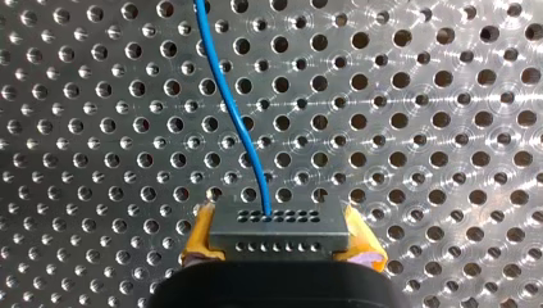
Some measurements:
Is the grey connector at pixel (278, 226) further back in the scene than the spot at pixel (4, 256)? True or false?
False.

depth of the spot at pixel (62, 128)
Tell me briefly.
Along the camera's viewing axis, the spot at pixel (62, 128) is 22.6 centimetres out.

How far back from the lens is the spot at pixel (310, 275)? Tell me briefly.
The camera sees the spot at pixel (310, 275) at a depth of 7.9 centimetres.

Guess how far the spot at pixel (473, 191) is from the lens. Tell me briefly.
Relative to the camera, the spot at pixel (473, 191) sits at a depth of 20.0 centimetres.

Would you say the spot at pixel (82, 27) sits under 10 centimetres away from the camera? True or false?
False.

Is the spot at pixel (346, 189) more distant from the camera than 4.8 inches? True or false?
True.

